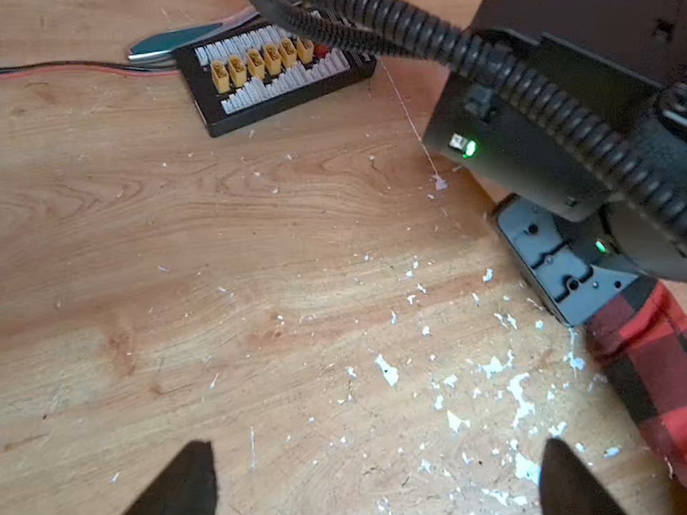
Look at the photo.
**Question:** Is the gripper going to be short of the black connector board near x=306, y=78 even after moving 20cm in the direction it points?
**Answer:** yep

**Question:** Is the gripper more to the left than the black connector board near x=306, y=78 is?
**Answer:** nope

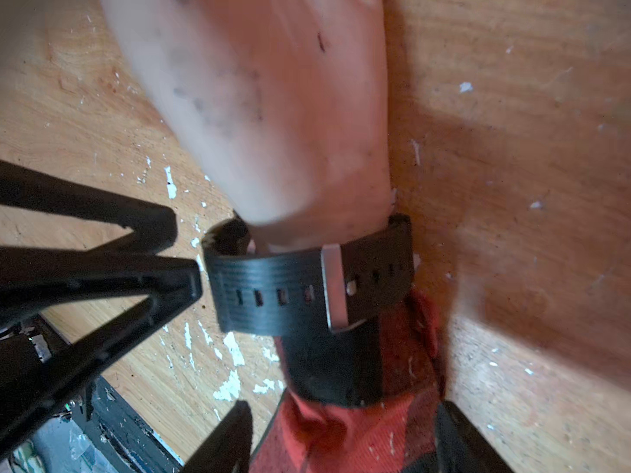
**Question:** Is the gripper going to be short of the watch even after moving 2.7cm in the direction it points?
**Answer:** nope

